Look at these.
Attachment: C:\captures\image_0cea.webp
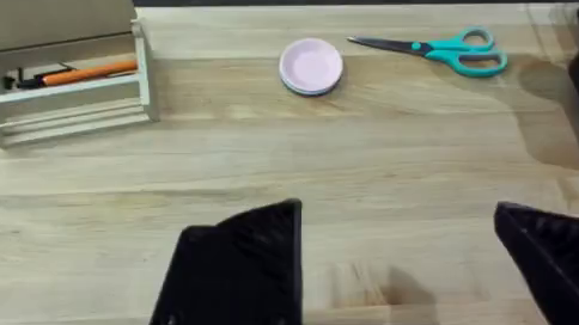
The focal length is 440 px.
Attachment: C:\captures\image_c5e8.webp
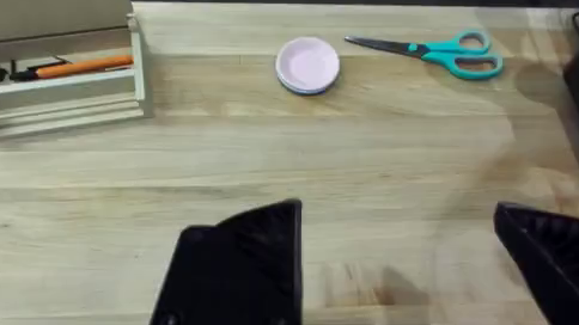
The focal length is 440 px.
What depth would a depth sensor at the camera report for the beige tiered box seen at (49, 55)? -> About 557 mm
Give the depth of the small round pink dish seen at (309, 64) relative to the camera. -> About 569 mm
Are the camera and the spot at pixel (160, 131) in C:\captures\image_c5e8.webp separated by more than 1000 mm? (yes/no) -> No
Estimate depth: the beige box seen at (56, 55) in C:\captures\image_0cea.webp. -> About 553 mm
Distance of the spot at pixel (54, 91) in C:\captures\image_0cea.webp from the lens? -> About 512 mm
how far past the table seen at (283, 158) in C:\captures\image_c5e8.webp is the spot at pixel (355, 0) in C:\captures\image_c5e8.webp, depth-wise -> About 1305 mm
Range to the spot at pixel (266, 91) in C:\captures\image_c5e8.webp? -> About 559 mm
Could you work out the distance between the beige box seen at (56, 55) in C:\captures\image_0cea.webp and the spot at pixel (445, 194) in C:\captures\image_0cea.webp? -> About 505 mm
